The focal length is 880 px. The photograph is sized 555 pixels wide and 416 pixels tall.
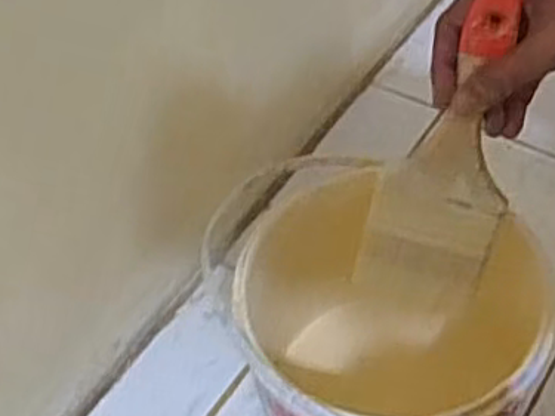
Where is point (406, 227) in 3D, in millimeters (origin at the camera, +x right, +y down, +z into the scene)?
(75, 11, 507)

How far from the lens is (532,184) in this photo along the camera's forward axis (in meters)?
0.76

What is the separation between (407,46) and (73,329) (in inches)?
17.22

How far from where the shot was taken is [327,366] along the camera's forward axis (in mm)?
645

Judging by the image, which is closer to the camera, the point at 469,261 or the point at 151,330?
the point at 469,261

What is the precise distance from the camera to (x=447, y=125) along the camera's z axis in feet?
1.53

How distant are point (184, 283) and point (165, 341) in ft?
0.16

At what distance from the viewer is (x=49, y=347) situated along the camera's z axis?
27.09 inches

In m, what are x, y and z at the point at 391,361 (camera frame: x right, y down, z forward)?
(0.083, 0.113, 0.640)

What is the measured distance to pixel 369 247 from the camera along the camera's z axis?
1.708 ft

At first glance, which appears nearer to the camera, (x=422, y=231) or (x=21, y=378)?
(x=422, y=231)

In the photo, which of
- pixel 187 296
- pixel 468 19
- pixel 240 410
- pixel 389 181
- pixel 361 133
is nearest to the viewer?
pixel 468 19

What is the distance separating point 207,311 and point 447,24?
0.35 metres

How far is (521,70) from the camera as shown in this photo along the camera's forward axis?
0.43 meters

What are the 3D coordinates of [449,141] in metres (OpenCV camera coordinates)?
(0.092, -0.036, 0.471)

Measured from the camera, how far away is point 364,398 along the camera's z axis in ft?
2.09

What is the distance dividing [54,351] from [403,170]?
1.116ft

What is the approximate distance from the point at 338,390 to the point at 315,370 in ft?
0.07

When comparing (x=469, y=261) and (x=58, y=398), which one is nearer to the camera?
(x=469, y=261)

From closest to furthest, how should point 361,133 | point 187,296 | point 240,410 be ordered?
point 240,410
point 187,296
point 361,133

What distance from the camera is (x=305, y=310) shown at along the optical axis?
65.1cm

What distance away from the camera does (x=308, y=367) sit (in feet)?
2.11
